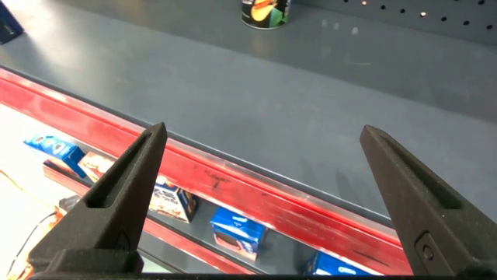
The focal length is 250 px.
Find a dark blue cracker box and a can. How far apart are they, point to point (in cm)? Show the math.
Dark blue cracker box: at (238, 232), depth ≈ 42.5 cm
Can: at (265, 12), depth ≈ 32.6 cm
Gap in the image plane ≈ 32.4 cm
Depth gap = 42.5 - 32.6 = 9.9 cm
Straight-line distance = sqrt(gap in the image plane^2 + depth gap^2) = sqrt(32.4^2 + 9.9^2) = 33.9 cm
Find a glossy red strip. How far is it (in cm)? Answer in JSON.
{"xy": [296, 214], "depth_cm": 21.4}
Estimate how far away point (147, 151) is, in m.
0.099
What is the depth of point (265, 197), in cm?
22.0
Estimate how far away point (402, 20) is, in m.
0.335
